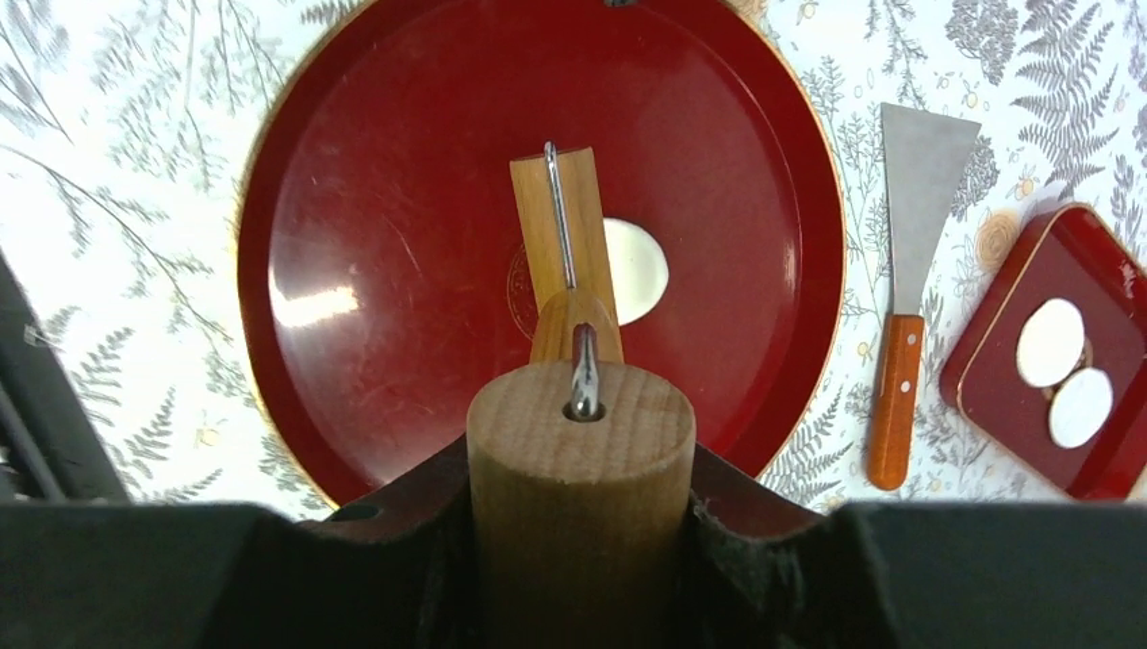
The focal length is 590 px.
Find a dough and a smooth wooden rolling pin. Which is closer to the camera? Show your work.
Dough: at (1048, 348), depth ≈ 42.7 cm
Smooth wooden rolling pin: at (579, 422), depth ≈ 8.5 cm
Comparison: 8.5 < 42.7
Answer: smooth wooden rolling pin
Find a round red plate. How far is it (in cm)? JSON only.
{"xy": [432, 95], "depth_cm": 26.3}
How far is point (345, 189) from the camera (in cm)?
25.8
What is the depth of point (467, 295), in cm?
28.4
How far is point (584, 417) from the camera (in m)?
0.086
